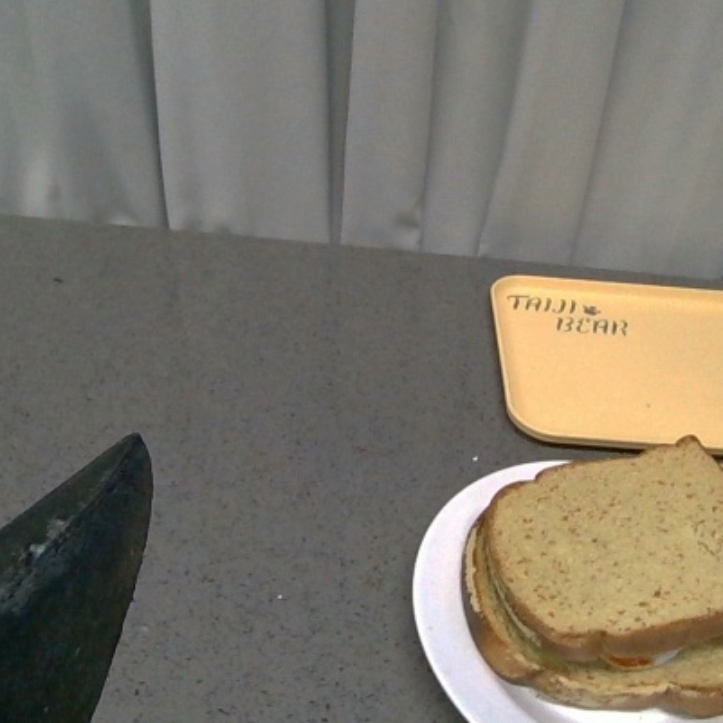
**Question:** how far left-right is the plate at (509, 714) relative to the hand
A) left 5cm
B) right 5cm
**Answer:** B

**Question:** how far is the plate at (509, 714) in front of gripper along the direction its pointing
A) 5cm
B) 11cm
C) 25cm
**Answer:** B

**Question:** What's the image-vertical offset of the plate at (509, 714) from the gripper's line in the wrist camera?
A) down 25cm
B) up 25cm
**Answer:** A

